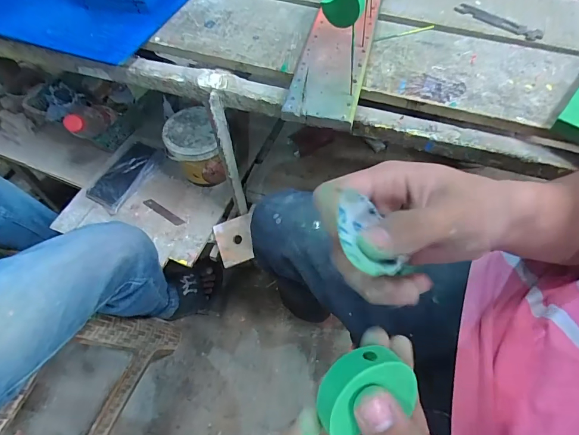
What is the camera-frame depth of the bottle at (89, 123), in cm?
75.0
